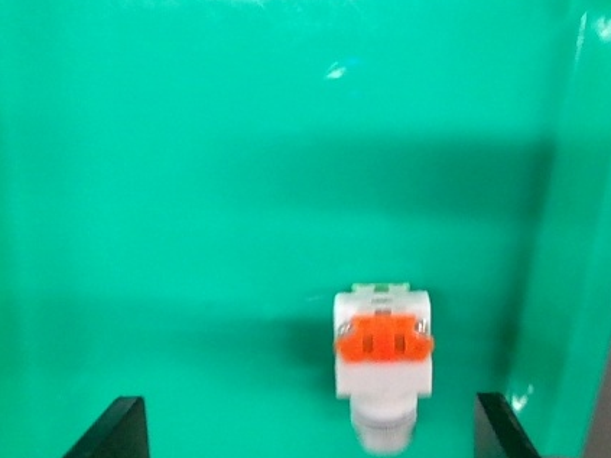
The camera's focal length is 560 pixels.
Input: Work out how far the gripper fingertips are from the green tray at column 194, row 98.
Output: 12.6 cm
